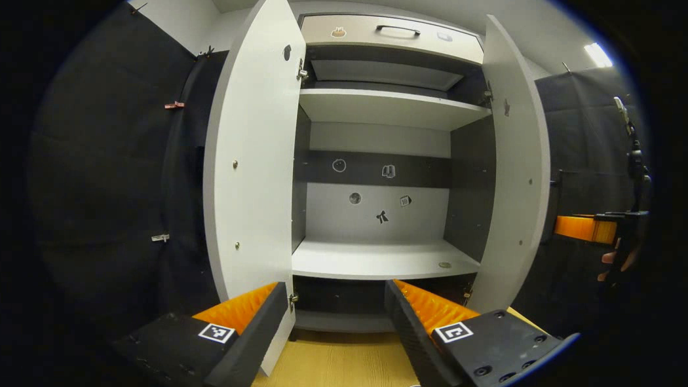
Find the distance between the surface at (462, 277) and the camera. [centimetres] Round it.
50 cm
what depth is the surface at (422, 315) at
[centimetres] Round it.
9 cm
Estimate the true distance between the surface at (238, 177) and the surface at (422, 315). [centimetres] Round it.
22 cm
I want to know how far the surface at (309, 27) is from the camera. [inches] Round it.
15 in
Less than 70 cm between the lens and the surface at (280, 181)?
yes
